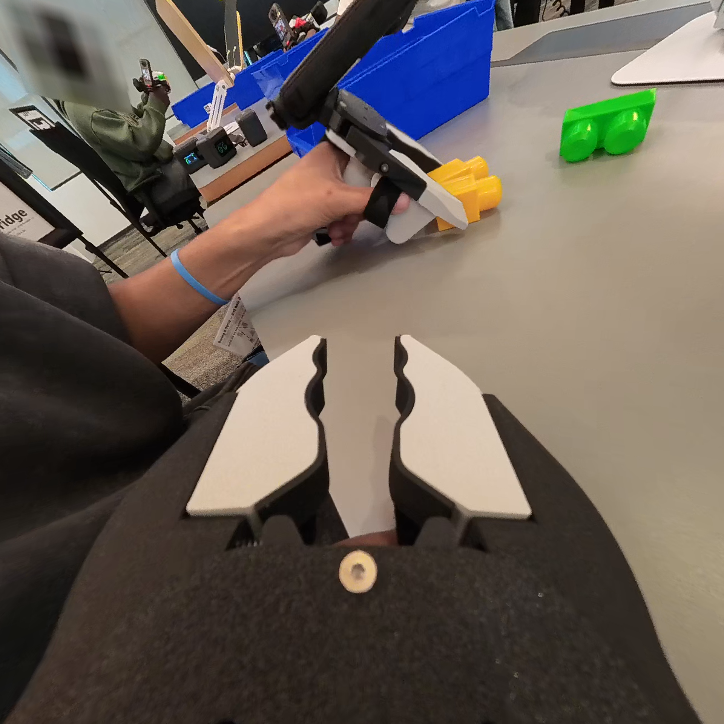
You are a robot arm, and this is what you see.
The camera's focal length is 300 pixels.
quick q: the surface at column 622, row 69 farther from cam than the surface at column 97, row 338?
Yes.
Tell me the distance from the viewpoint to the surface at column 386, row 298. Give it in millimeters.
272 millimetres.
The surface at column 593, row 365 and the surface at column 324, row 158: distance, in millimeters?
257 millimetres.
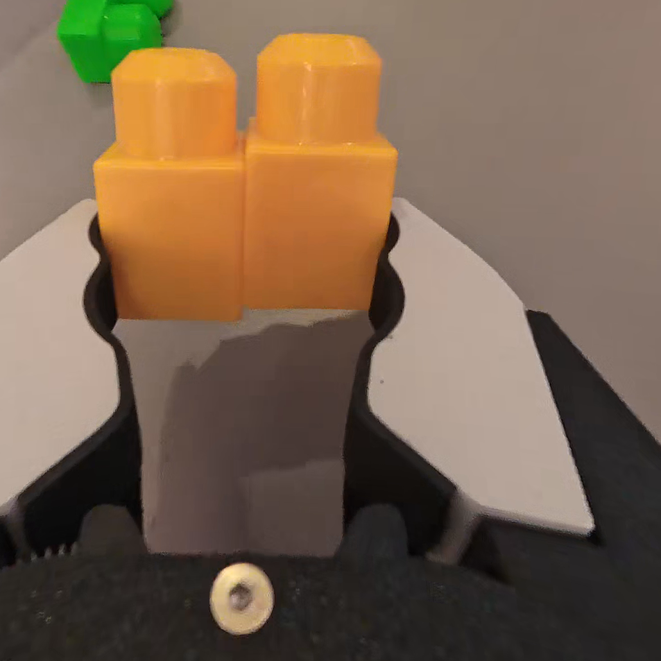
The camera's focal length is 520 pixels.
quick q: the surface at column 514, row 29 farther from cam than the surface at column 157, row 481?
Yes.
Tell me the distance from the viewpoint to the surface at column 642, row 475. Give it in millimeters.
75 millimetres.
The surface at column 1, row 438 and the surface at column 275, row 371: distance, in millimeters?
118 millimetres.
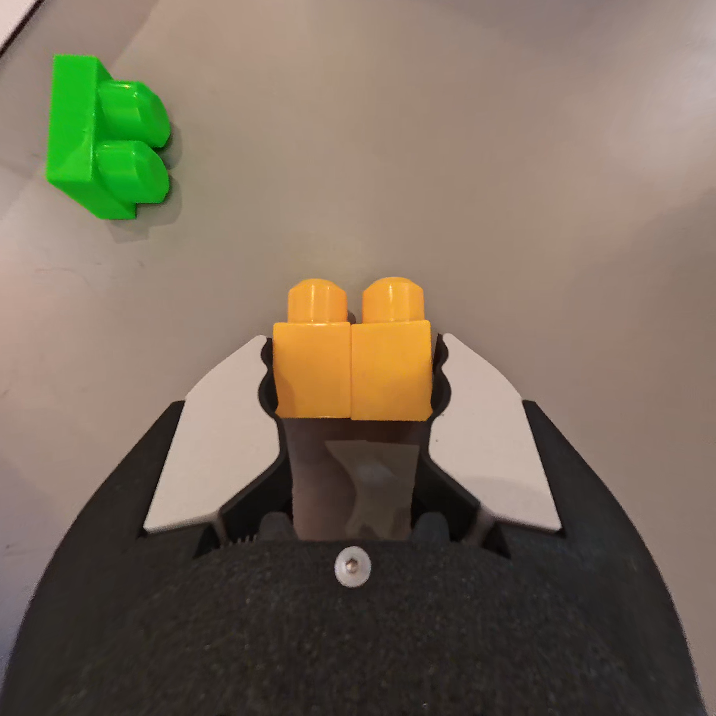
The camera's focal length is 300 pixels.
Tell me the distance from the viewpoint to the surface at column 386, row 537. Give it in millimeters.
140 millimetres.
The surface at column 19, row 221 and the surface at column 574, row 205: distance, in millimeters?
300 millimetres.
